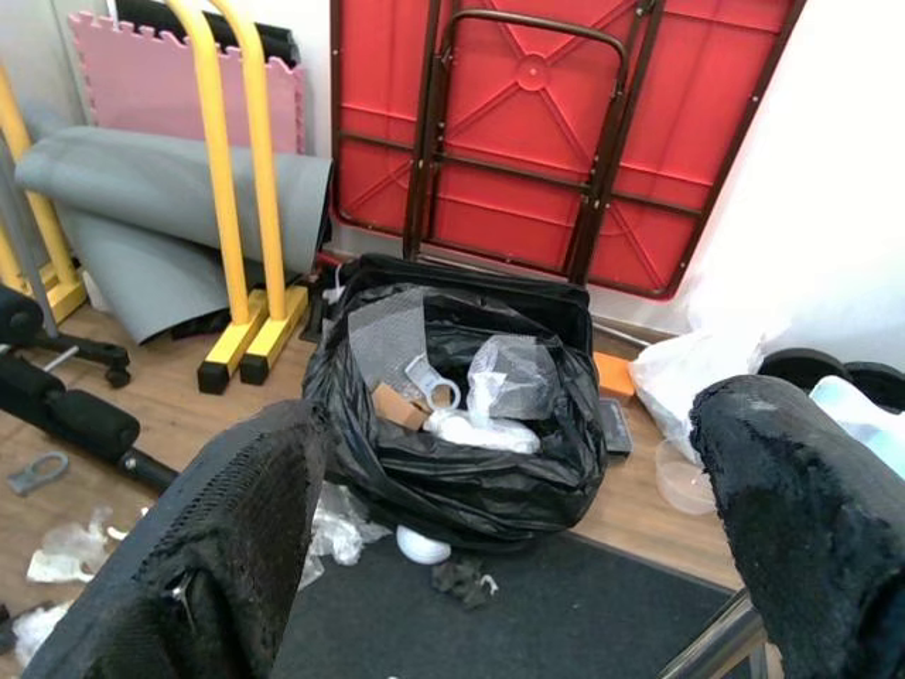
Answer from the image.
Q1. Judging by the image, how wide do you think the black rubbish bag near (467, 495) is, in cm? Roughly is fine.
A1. 47 centimeters

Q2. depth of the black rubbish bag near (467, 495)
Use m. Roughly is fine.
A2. 0.87 meters

